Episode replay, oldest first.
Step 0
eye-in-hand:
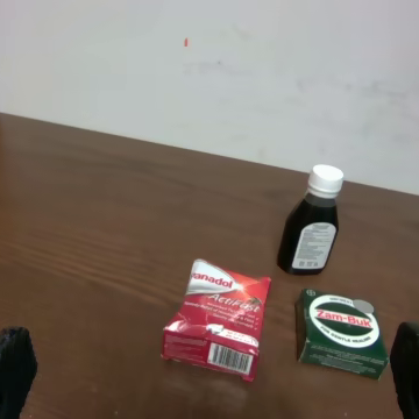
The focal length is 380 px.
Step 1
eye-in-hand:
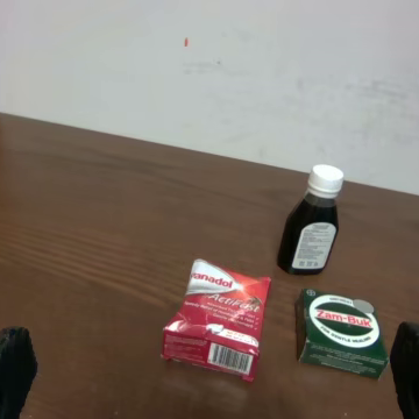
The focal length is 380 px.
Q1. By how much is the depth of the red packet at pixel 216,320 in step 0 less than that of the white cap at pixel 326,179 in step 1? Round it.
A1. 0.06m

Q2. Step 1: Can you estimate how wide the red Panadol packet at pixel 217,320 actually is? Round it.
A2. ~0.06m

